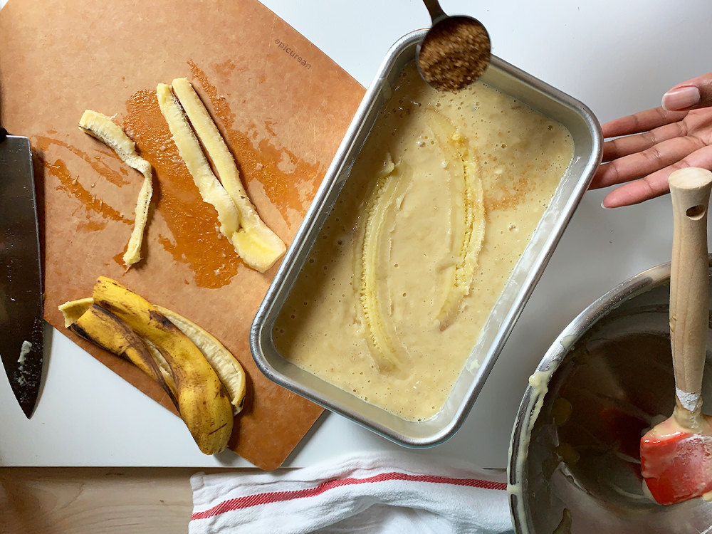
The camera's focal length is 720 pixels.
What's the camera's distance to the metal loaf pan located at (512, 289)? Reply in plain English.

Close to 17.7 inches.

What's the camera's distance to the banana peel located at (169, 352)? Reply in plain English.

Close to 18.5 inches.

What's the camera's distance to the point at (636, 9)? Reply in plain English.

Close to 18.1 inches.

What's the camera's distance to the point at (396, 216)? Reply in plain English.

Close to 17.6 inches.

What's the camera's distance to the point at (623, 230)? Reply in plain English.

Close to 18.4 inches.

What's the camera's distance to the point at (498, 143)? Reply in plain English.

Close to 17.6 inches.

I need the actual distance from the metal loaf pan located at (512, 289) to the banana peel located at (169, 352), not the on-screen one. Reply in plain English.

About 8.9 inches.

